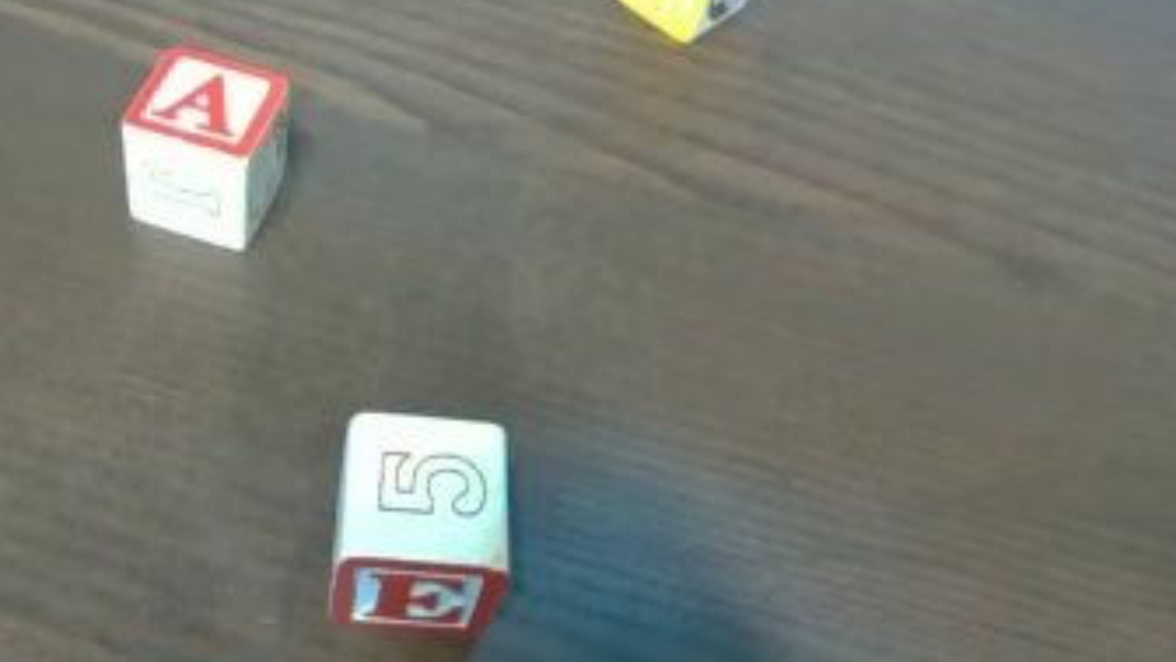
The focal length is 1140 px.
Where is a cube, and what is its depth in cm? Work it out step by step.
Pixel: (204, 124)
Endpoints: (177, 233), (228, 62)
Span in the image = sqrt((228 - 177)^2 + (233 - 62)^2) = 178 px
Actual span: about 4.1 cm
Depth = focal length * actual span / span in the image = 1140 * 4.1 / 178 = 26.3 cm
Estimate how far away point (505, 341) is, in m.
0.268
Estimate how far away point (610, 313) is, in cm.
27.8
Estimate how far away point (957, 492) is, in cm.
26.2
